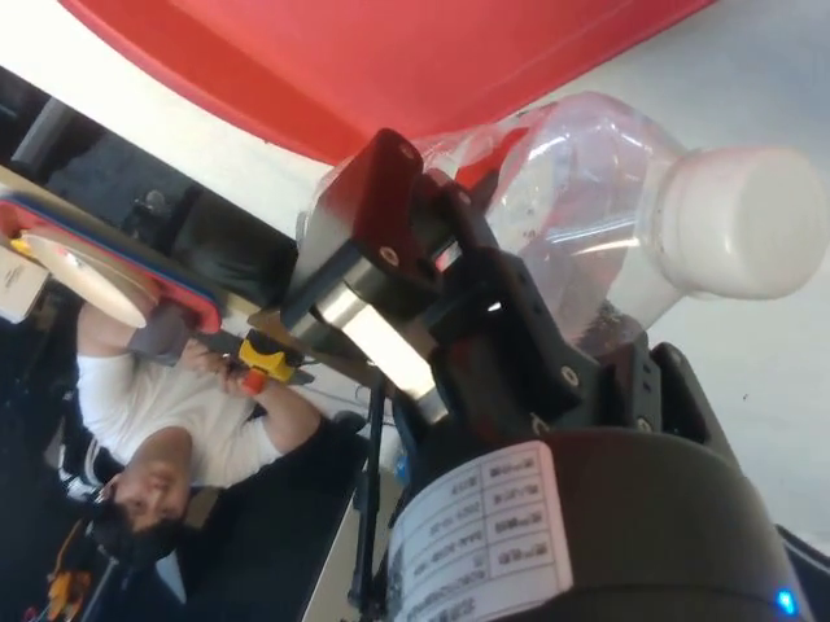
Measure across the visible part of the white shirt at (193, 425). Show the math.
Physical size ≈ 46.0 cm
Edges: (79, 394), (275, 448)
Size in the image = √((275 − 79)² + (448 − 394)²) = 203 px
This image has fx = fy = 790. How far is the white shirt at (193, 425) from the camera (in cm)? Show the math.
Depth = focal length × physical size / size in the image = 790 × 46.0 / 203 = 179.0 cm
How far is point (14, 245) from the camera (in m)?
1.254
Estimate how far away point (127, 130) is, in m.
0.609
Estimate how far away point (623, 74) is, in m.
0.337
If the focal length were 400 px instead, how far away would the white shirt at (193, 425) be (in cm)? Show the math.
Depth = focal length × physical size / size in the image = 400 × 46.0 / 203 = 90.6 cm
